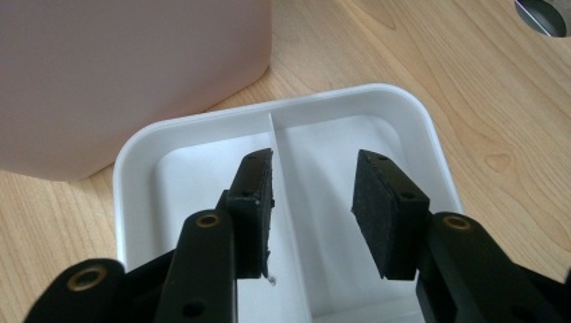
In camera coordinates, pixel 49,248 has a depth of 156 mm.
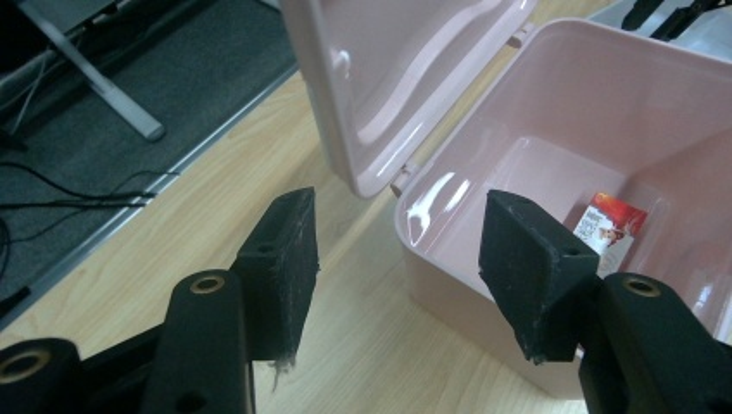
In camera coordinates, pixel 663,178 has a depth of 313 mm.
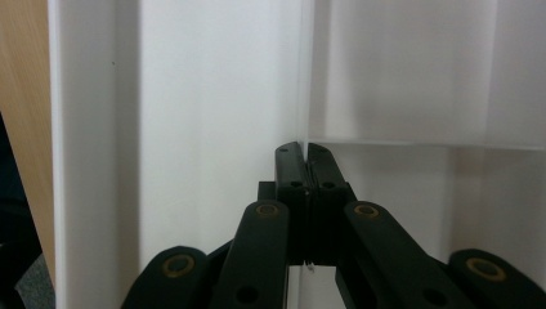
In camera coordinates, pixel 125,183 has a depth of 201 mm.
